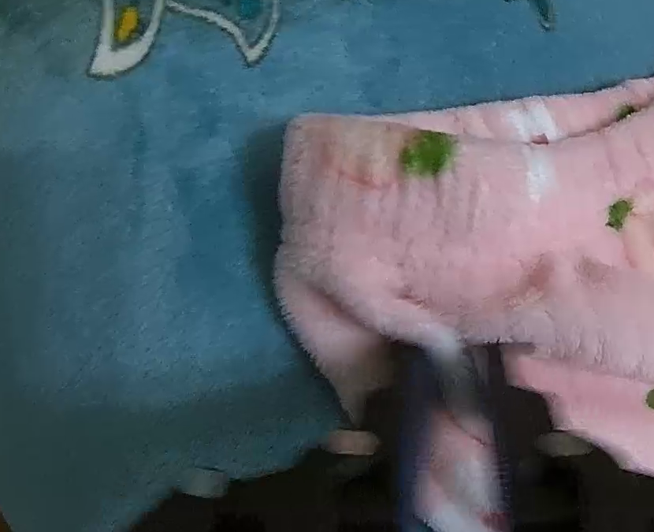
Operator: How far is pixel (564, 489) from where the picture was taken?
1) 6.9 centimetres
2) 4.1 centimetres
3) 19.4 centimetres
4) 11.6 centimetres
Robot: 1
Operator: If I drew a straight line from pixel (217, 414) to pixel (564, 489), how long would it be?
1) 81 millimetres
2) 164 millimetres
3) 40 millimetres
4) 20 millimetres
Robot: 1
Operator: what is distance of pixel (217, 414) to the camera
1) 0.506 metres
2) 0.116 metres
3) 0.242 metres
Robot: 2
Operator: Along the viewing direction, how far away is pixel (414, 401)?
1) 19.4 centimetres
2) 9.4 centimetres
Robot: 2
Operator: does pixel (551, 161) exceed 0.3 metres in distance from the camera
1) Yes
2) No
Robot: 2
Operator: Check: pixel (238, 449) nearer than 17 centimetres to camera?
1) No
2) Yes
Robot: 2
